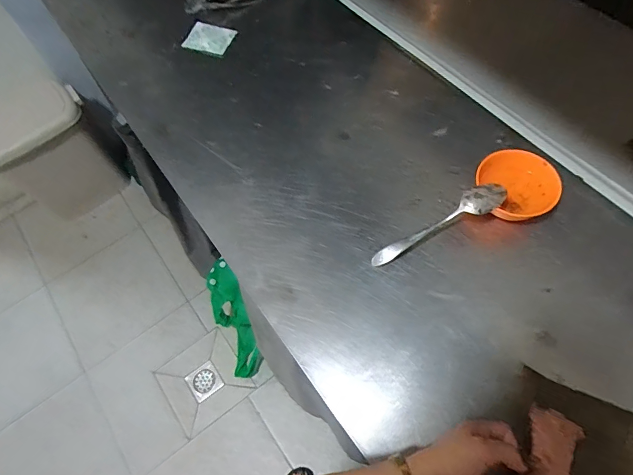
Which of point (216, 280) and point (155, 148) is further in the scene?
point (216, 280)

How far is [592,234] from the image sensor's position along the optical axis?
53.9cm

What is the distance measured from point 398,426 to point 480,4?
761mm

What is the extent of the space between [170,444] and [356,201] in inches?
40.93

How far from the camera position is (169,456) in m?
1.184

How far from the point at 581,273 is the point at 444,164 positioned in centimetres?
23.7

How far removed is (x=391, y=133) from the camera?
640 millimetres

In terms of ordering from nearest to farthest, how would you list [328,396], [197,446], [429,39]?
[328,396] → [429,39] → [197,446]

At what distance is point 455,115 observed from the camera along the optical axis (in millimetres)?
646

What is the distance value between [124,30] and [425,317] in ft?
2.559

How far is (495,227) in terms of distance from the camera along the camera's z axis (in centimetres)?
55.6

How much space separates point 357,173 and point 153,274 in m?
1.177

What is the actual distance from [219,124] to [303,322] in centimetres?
36.4

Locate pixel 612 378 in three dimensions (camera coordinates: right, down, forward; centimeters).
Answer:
(34.2, 16.3, 45.9)

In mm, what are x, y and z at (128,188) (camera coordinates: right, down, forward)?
(-726, -190, 1530)

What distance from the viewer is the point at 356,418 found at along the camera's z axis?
0.462 meters

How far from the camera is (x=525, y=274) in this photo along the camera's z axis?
52.0cm

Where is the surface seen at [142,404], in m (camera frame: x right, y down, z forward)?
(-0.556, 0.535, 1.268)

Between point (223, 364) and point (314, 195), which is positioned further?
point (223, 364)

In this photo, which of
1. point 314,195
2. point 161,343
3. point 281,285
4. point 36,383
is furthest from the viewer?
point 36,383

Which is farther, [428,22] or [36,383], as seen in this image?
[36,383]

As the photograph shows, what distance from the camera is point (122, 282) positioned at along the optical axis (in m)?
1.550

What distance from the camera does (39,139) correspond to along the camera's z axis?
1.196m
